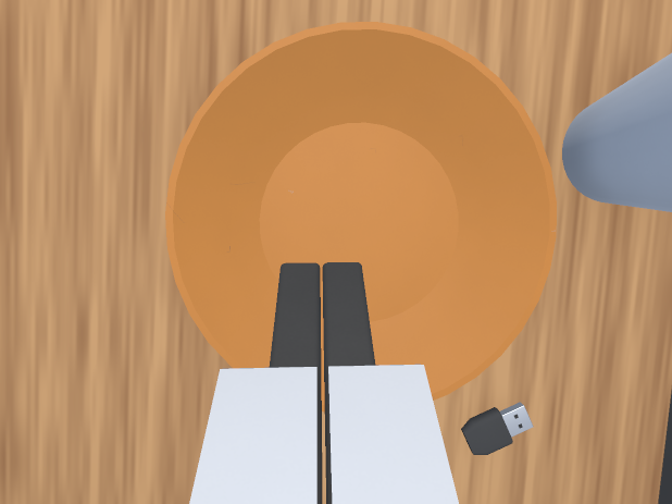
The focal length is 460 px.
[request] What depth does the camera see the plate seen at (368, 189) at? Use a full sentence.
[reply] The camera sees the plate seen at (368, 189) at a depth of 8.3 inches.
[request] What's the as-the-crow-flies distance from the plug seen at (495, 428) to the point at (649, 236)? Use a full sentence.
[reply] The 3D distance between the plug seen at (495, 428) and the point at (649, 236) comes to 4.7 inches.
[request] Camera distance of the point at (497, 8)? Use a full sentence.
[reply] From the lens, the point at (497, 8) is about 8.3 inches away.
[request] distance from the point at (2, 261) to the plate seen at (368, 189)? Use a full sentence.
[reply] The distance separating the point at (2, 261) and the plate seen at (368, 189) is roughly 6.8 inches.
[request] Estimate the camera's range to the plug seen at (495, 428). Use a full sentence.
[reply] As far as I can tell, the plug seen at (495, 428) is 8.6 inches from the camera.
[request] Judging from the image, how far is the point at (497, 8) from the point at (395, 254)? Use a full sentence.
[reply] distance from the point at (497, 8) to the point at (395, 254) is roughly 4.8 inches
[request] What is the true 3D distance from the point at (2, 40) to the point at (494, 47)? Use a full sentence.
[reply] Taking depth into account, the point at (2, 40) and the point at (494, 47) are 8.7 inches apart.
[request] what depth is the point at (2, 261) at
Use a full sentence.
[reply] From the lens, the point at (2, 261) is about 8.3 inches away.
